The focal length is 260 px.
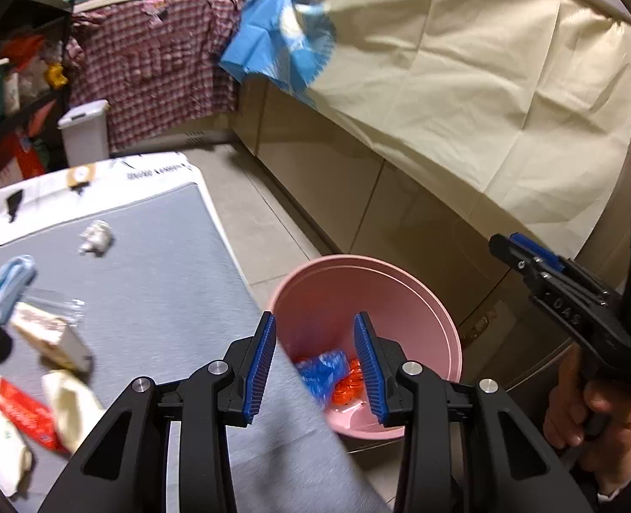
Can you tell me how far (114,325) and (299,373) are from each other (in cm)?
31.8

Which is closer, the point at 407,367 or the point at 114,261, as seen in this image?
the point at 407,367

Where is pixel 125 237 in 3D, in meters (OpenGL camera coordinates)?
(-0.232, 0.023, -0.260)

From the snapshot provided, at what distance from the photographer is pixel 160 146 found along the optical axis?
1.036 meters

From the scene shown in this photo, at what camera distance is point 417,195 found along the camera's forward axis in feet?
1.372

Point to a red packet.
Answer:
(24, 410)

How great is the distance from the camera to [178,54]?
0.751 m

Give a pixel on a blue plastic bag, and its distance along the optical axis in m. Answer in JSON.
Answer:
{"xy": [322, 369], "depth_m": 0.424}

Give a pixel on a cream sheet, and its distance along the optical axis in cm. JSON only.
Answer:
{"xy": [465, 103], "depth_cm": 25.5}

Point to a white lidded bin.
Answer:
[86,130]

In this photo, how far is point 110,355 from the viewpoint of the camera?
0.535ft

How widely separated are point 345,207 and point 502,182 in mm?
398

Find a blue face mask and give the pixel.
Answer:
(9, 280)

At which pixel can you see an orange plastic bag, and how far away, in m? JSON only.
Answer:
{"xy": [348, 386], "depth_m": 0.449}

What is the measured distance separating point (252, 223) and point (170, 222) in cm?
54.9

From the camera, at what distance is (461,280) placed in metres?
0.383

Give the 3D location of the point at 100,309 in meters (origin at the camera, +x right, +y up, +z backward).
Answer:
(-0.210, -0.052, -0.189)

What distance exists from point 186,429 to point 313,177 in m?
0.688

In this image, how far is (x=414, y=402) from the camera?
0.062 meters

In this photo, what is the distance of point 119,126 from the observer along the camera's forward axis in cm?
80.6

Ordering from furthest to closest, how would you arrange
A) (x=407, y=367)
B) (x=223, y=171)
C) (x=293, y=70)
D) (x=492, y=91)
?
1. (x=223, y=171)
2. (x=293, y=70)
3. (x=492, y=91)
4. (x=407, y=367)

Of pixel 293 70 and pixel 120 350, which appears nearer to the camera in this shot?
pixel 120 350

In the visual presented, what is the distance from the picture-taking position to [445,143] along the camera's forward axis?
0.289m
